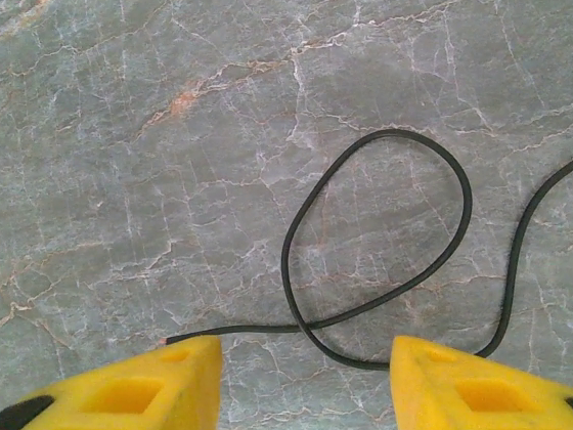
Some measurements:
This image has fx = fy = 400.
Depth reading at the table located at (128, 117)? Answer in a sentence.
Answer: The distance from the camera to the table located at (128, 117) is 215 mm.
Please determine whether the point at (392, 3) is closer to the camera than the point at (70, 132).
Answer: yep
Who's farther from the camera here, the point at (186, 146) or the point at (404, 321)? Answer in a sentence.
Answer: When the point at (186, 146) and the point at (404, 321) are compared by camera distance, the farther is the point at (186, 146).
